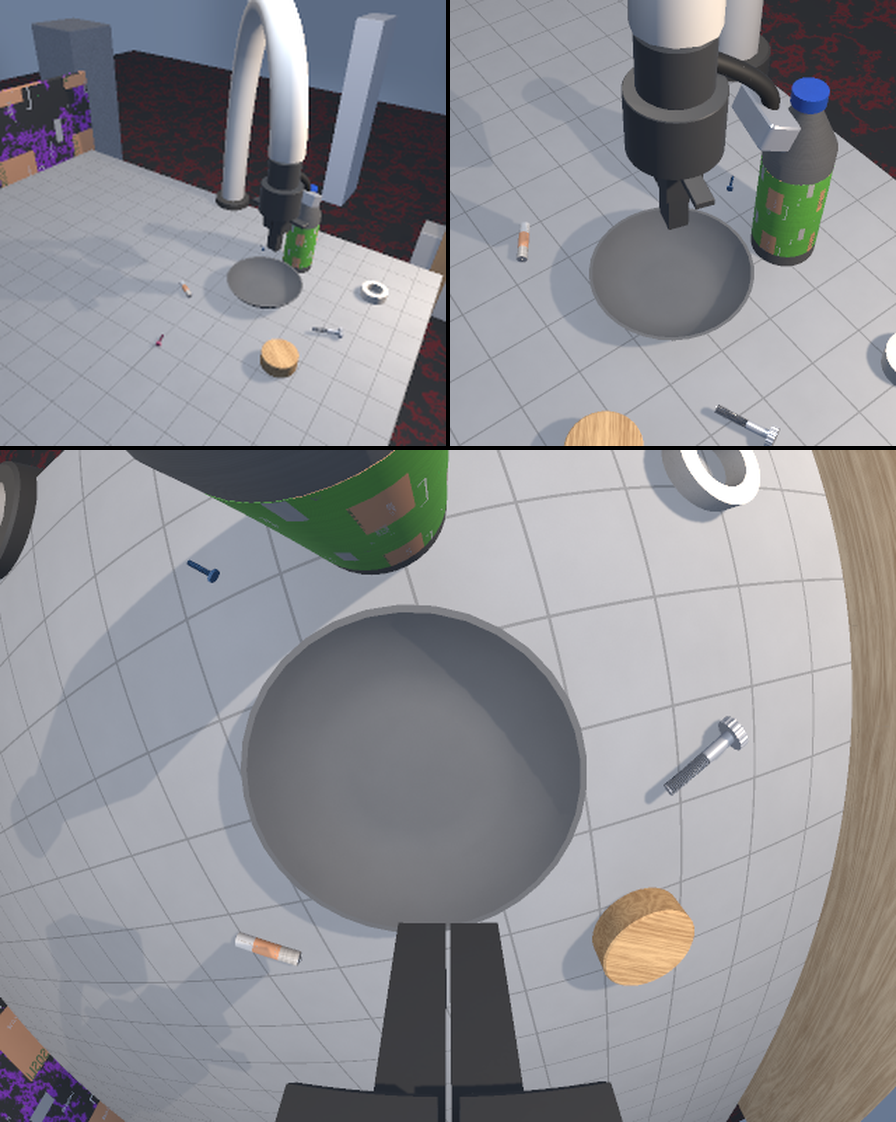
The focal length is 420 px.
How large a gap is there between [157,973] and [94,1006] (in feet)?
0.56

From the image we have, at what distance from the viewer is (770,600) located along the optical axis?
0.559 feet

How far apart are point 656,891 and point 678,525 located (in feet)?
0.68

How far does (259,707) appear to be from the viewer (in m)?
0.16

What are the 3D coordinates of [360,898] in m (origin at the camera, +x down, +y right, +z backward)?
(0.057, -0.044, -0.203)

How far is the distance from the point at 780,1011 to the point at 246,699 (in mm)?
560

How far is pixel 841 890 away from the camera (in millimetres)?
406

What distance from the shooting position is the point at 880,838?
1.053 feet

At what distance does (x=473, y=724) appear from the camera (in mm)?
193

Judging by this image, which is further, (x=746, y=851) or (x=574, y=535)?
(x=746, y=851)

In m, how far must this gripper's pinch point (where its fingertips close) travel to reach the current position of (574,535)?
0.18

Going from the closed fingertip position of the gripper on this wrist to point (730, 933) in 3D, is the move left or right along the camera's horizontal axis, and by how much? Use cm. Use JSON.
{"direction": "right", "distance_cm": 21.4}

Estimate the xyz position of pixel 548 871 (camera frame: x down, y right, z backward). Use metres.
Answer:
(0.040, 0.047, -0.189)

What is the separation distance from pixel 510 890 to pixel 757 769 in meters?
0.17

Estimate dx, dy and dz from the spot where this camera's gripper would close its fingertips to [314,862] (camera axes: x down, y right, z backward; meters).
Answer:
(0.000, -0.067, -0.106)

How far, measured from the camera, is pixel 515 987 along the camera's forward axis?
26.1cm

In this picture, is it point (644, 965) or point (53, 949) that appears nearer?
point (644, 965)

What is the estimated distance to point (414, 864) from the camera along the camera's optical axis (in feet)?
0.70

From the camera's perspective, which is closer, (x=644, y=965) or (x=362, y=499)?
(x=362, y=499)

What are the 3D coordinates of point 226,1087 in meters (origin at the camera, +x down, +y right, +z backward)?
(0.333, -0.245, -0.331)

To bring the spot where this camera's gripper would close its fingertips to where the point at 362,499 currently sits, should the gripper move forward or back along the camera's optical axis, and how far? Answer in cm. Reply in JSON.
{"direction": "back", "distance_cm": 1.7}

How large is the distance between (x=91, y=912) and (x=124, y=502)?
301mm

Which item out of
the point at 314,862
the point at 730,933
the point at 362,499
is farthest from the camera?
the point at 730,933

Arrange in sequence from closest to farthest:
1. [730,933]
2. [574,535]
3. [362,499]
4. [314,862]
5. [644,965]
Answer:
[362,499]
[574,535]
[314,862]
[644,965]
[730,933]

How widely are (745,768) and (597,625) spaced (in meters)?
0.13

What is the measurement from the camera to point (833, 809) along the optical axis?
21.9 centimetres

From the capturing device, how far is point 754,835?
22.3 centimetres
